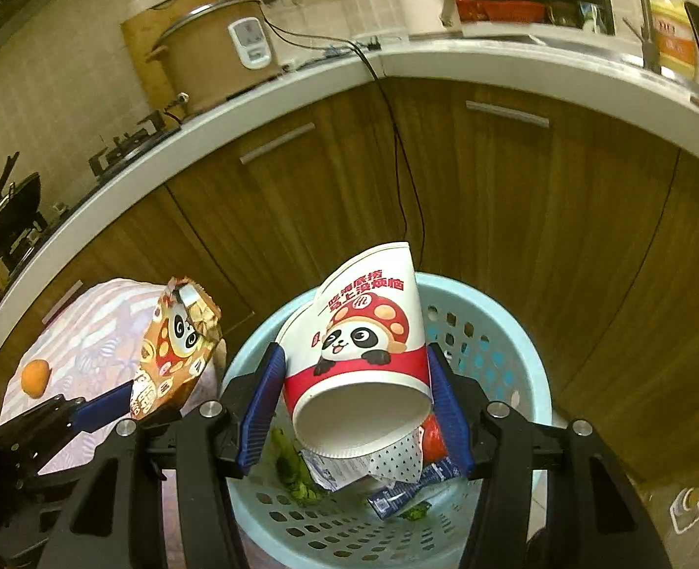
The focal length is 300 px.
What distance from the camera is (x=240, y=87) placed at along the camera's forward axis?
1.666ft

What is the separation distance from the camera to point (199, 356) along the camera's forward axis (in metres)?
0.140

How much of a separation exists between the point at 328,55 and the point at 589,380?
1036mm

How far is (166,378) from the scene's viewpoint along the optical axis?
0.138m

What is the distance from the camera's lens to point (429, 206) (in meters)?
0.651

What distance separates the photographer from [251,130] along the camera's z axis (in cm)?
43.2

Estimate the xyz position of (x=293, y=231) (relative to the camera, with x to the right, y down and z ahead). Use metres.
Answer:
(-0.110, -0.104, 0.588)

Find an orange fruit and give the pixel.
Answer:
[35, 376]

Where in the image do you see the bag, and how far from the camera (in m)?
[175,347], 0.151 m

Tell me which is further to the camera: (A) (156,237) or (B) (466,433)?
(A) (156,237)

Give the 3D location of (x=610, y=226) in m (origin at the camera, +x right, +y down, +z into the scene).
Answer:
(0.350, -0.076, 0.288)

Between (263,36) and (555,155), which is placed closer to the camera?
(555,155)

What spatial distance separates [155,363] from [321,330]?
0.372 ft

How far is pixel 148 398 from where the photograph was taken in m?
0.132

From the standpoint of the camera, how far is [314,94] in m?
0.441

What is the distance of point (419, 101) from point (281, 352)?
20.55 inches

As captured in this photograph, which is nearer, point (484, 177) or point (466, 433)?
point (466, 433)

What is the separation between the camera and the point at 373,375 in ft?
0.308

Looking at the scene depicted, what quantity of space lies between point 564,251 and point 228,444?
503mm

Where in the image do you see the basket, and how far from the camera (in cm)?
[485, 332], 24.3 cm
